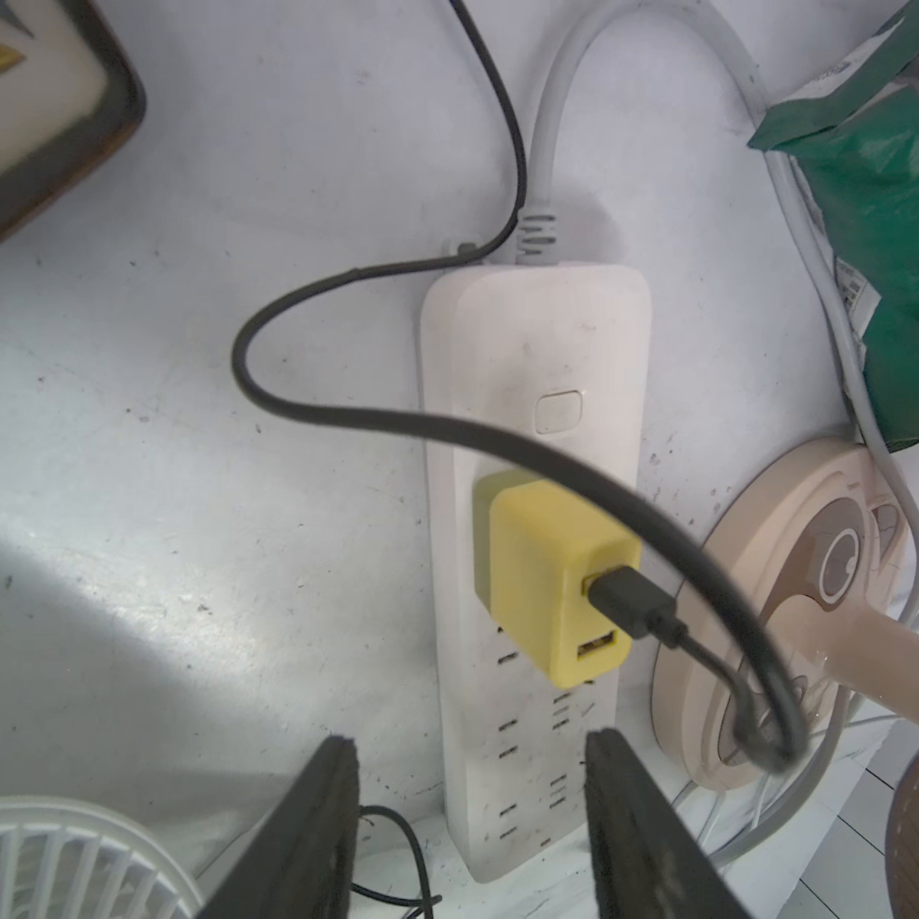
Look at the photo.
> What's the hand-relative offset to the yellow plug adapter? Round it.
right by 3cm, up by 2cm and forward by 4cm
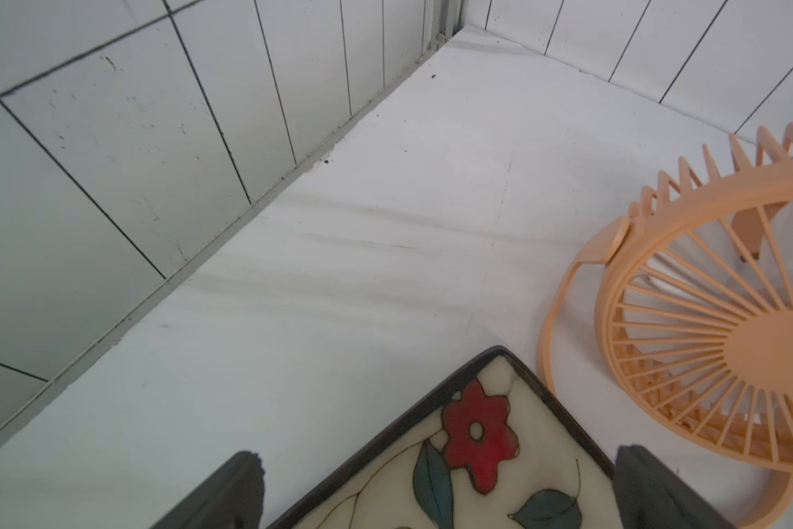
> What's the hand-relative offset to the orange desk fan? Round it.
right by 12cm, up by 2cm and forward by 4cm
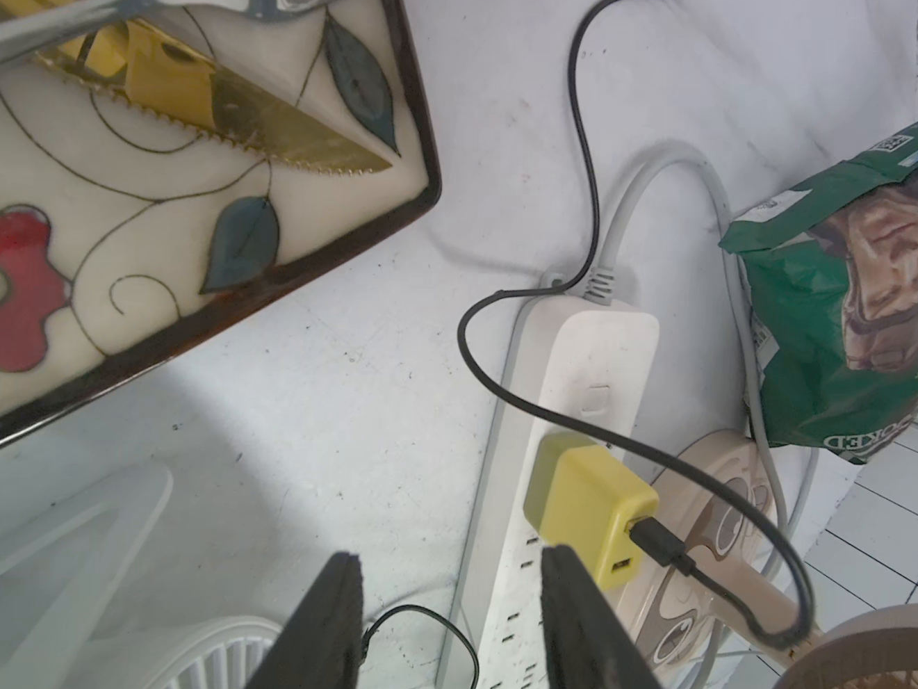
> What's the hand-relative offset to the flowered plate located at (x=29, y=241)? Round it.
left by 9cm, up by 5cm and forward by 4cm
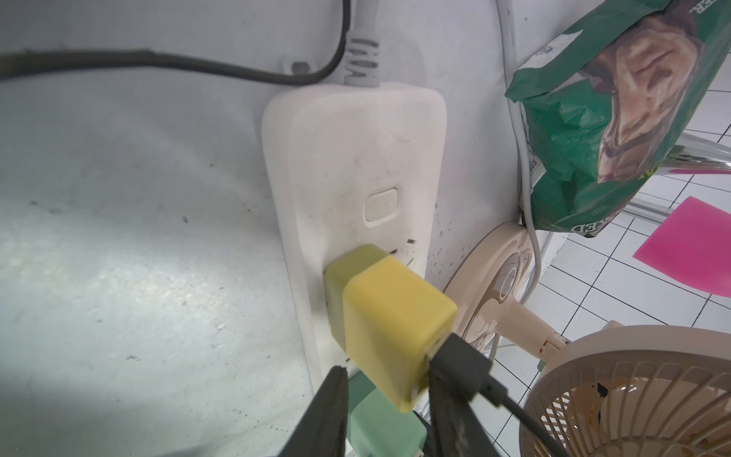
> What's the hand-relative offset to the yellow plug adapter? Round it.
right by 1cm, up by 3cm and back by 0cm
